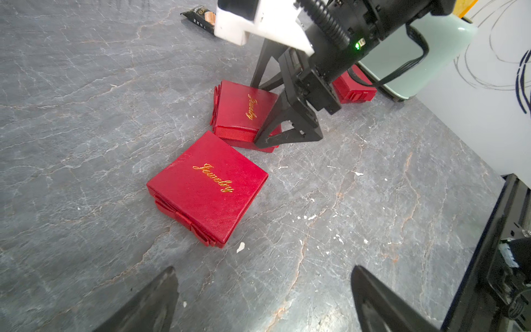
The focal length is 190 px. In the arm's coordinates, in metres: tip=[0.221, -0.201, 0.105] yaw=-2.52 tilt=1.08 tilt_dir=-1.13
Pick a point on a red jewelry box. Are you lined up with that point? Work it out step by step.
Red jewelry box: at (205, 189)
Spot straight below the gripper: (229, 284)
Error right in the image ≈ -0.036 m
Error up in the image ≈ 0.070 m
Image right, in the arm's axes = (cos(yaw), sin(yaw)) = (cos(-2.52), sin(-2.52)) = (-0.813, -0.582)
Image up, in the arm's axes = (-sin(yaw), cos(yaw)) = (0.582, -0.813)
Move = error right × image right + error up × image up = -0.036 × (-0.813, -0.582) + 0.070 × (0.582, -0.813) = (0.070, -0.036) m
Target = tip + move = (0.221, -0.201) + (0.070, -0.036) = (0.291, -0.237) m
Length of the move = √(0.070² + (-0.036)²) = 0.079 m
Lined up (within 0.02 m)? 0.079 ≥ 0.02, so no
